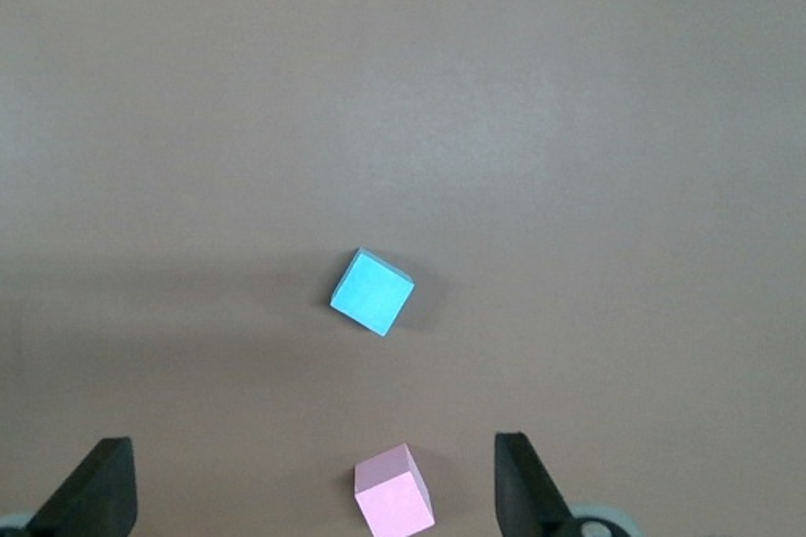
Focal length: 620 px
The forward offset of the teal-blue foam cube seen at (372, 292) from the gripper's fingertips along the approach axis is 41.6 centimeters.
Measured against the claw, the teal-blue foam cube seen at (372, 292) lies right.
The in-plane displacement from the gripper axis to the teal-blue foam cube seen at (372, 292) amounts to 3.0 centimeters to the right and 5.8 centimeters down.
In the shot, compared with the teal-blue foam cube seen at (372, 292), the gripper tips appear lower.
